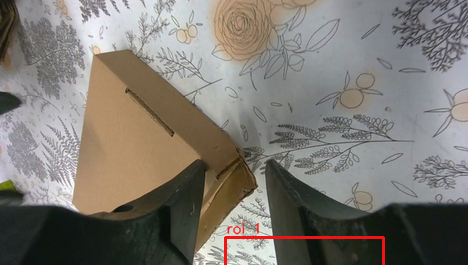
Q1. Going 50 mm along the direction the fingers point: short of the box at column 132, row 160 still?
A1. no

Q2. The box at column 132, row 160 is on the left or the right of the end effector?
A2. left

